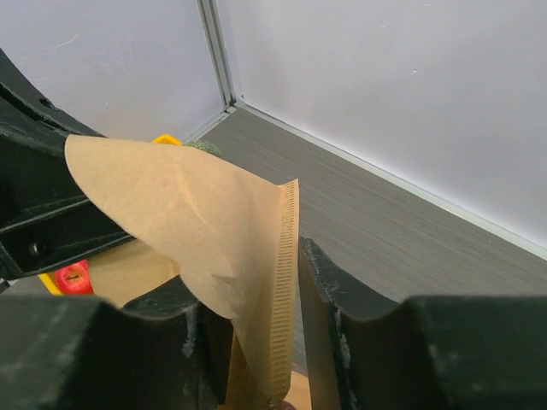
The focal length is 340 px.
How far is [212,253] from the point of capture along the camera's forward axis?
10.7 cm

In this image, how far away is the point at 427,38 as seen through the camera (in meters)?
0.500

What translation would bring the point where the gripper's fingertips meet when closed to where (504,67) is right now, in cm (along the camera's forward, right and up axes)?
(30.9, 32.1, 20.8)

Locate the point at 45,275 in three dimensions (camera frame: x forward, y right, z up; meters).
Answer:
(0.576, -0.398, -0.123)

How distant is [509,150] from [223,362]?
0.595 metres

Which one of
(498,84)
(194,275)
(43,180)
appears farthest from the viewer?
(498,84)

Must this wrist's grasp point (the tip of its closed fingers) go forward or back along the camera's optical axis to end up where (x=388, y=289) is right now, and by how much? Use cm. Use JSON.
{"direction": "forward", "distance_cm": 42.3}

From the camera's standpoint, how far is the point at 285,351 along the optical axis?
0.124m

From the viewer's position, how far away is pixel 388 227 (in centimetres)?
64.4

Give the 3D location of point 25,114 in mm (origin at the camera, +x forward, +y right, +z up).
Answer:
(142, -107, 39)

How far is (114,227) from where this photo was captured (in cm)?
15.4

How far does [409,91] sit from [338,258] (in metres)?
0.319

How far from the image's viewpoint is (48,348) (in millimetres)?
31

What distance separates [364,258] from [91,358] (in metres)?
0.610

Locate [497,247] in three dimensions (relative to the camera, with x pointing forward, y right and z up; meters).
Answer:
(0.600, 0.404, -0.077)

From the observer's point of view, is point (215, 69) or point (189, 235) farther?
point (215, 69)

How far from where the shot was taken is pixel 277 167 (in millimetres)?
764

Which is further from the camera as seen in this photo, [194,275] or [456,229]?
[456,229]

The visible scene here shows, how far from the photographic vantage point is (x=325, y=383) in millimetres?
76

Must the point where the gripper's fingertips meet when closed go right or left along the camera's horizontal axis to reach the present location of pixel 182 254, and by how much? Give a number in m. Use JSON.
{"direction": "left", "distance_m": 0.026}

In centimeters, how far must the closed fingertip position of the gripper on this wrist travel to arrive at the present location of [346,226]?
52.5

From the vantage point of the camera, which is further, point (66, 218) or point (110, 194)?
point (66, 218)

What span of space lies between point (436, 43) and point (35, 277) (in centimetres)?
82.2

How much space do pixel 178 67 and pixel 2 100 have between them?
28.21 inches

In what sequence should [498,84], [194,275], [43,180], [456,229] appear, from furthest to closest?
[456,229]
[498,84]
[43,180]
[194,275]

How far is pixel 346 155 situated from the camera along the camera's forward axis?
0.767 metres

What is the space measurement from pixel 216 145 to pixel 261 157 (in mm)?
121
